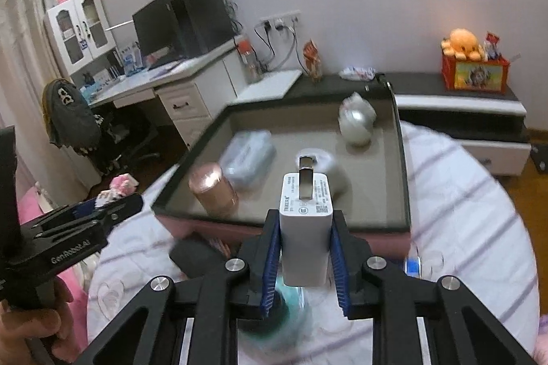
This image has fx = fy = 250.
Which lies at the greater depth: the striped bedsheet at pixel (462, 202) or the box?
striped bedsheet
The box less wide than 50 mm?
Yep.
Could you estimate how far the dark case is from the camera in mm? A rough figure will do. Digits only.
211
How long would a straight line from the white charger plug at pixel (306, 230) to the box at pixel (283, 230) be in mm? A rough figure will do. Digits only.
10
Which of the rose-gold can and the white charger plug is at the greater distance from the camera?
rose-gold can
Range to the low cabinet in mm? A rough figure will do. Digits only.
881
